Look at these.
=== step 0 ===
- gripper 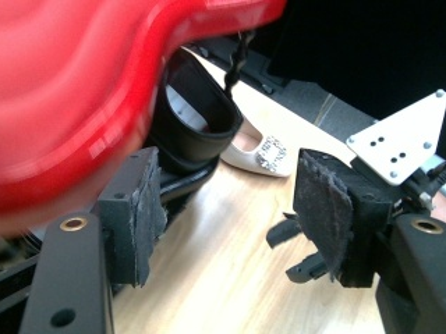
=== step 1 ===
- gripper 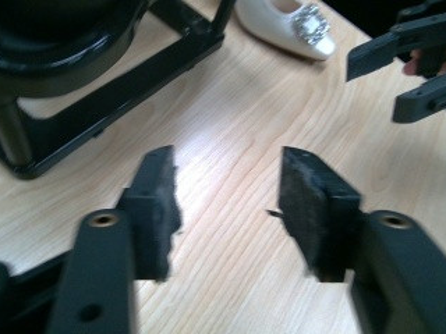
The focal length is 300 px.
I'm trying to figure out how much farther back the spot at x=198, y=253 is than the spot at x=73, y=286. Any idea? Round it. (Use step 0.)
Approximately 36 centimetres.
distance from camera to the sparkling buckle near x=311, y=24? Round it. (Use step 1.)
Approximately 38 centimetres.
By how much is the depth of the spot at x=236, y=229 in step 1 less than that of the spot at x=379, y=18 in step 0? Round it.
89 centimetres.
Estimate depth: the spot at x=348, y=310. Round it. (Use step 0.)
Approximately 43 centimetres.
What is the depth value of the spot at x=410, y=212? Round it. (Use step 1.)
Approximately 33 centimetres.
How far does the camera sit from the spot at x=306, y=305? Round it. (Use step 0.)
Approximately 41 centimetres.
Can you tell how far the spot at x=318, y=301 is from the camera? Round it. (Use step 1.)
Approximately 24 centimetres.
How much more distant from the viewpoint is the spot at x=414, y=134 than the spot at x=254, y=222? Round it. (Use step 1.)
Approximately 15 centimetres.
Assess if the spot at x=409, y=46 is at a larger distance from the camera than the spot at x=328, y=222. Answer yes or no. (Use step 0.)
Yes.
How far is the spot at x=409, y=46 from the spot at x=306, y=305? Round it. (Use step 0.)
Approximately 110 centimetres.
